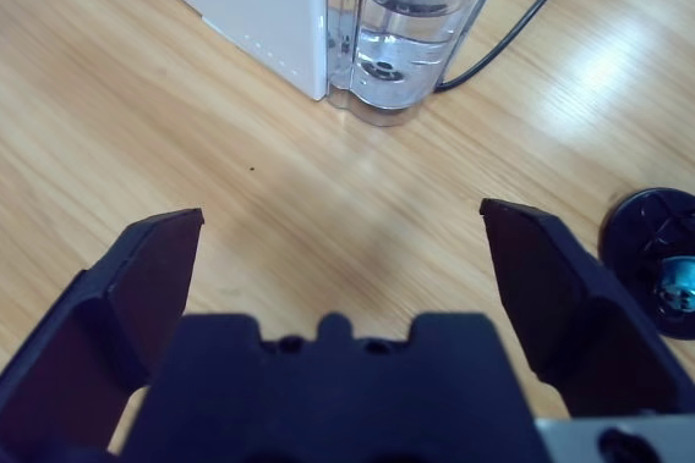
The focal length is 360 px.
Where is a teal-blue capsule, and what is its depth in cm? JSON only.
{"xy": [680, 280], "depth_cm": 22.4}
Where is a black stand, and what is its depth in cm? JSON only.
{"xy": [660, 254], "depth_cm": 24.6}
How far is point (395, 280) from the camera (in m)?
0.254
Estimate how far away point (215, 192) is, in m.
0.266
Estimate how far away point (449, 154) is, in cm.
27.8
